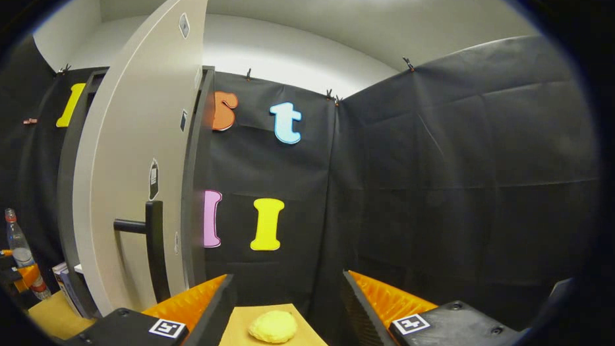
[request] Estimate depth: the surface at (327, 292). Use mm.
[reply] The surface at (327, 292) sits about 883 millimetres away.
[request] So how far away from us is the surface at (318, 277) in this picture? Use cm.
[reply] Its depth is about 97.1 centimetres.
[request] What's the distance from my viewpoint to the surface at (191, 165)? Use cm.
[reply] 36.3 centimetres, roughly.
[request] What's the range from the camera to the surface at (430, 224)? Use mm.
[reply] About 540 millimetres.
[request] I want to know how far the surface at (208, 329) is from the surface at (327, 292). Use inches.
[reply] It comes to 40.0 inches.
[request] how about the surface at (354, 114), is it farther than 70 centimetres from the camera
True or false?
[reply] true
